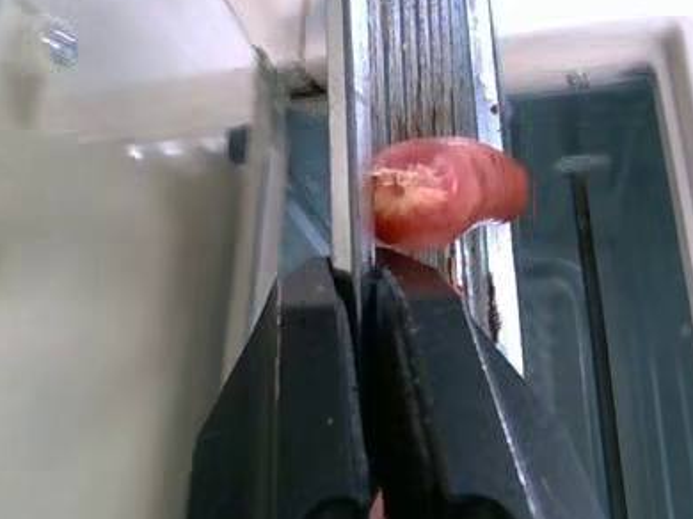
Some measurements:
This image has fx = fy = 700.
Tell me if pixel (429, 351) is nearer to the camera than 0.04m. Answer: no
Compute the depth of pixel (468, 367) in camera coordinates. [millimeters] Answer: 67mm
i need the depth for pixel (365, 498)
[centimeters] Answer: 5.8cm
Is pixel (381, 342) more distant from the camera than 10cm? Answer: no
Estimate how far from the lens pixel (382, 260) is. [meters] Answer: 0.086m
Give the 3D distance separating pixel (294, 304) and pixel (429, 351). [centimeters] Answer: 1.5cm
